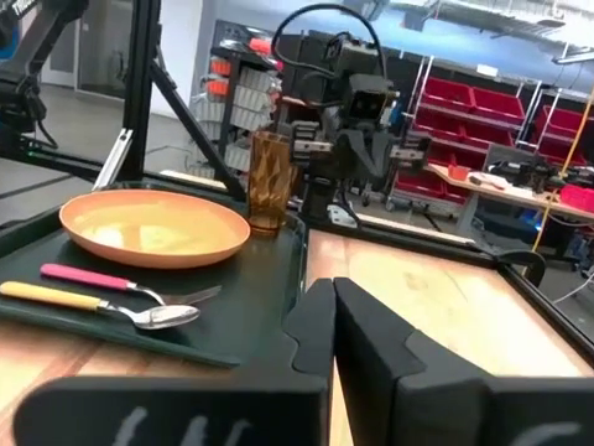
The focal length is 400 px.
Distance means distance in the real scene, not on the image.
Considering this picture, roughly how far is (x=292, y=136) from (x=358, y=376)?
442mm

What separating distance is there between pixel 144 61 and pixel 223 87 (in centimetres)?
190.2

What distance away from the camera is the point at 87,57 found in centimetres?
465.1

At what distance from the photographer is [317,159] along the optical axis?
20.71 inches

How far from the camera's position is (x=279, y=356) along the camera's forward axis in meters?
0.063

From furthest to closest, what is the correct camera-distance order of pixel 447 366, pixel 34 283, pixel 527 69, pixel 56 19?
pixel 527 69
pixel 56 19
pixel 34 283
pixel 447 366

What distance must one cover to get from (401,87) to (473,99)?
748mm

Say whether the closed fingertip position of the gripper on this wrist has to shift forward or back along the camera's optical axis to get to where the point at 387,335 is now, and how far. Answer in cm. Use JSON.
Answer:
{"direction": "back", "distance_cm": 3.8}

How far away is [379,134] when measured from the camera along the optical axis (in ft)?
1.631

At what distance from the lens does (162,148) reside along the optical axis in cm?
340.4

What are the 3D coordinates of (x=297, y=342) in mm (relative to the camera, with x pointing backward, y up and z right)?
(-68, -20, 0)

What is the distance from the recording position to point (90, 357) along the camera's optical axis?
323 mm

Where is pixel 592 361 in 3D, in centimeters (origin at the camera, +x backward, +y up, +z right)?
(-49.7, -17.2, 36.7)

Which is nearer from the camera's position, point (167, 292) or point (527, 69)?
point (167, 292)

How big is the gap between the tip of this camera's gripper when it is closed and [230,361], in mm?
249

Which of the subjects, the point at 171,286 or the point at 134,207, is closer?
the point at 171,286

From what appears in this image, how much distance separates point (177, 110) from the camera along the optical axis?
699 millimetres

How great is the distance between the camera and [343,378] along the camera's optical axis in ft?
0.299

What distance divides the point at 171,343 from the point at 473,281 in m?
0.516

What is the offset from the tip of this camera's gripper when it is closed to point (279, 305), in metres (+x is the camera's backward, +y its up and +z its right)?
(-0.356, -0.077, -0.030)

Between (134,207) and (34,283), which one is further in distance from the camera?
(134,207)

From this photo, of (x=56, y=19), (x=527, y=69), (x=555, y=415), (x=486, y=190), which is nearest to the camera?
(x=555, y=415)

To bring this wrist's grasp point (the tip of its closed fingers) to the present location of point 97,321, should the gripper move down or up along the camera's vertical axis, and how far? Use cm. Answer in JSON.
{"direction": "down", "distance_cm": 7.2}

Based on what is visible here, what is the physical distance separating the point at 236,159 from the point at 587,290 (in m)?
2.825

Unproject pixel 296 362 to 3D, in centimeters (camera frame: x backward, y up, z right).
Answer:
(-6.1, -2.1, 0.0)

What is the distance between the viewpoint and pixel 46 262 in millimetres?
440
